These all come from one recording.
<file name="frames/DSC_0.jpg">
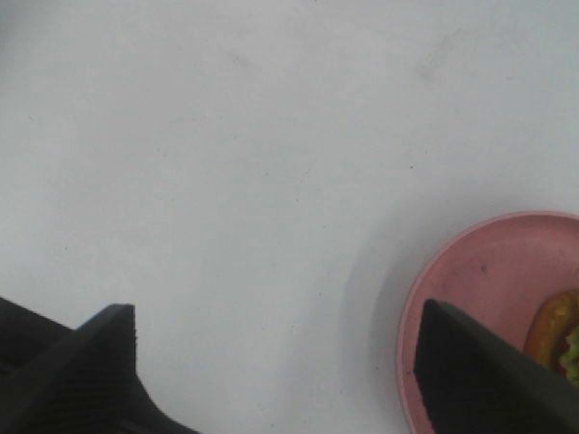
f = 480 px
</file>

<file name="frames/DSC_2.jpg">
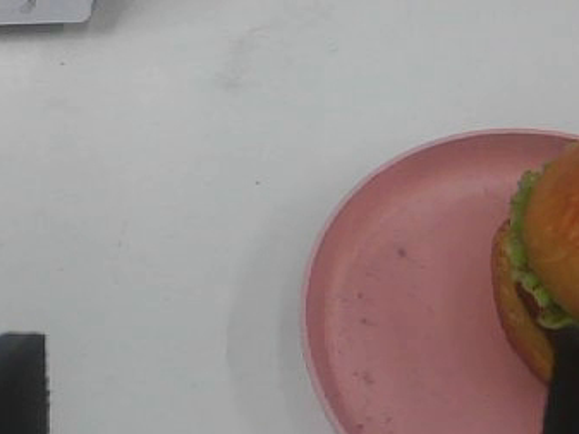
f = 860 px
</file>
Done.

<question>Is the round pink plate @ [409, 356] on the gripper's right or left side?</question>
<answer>Right</answer>
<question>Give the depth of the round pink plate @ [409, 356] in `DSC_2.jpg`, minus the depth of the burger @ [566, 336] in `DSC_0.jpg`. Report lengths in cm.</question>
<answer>9.2 centimetres</answer>
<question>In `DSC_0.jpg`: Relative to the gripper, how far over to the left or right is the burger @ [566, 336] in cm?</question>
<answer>17.0 centimetres to the right</answer>
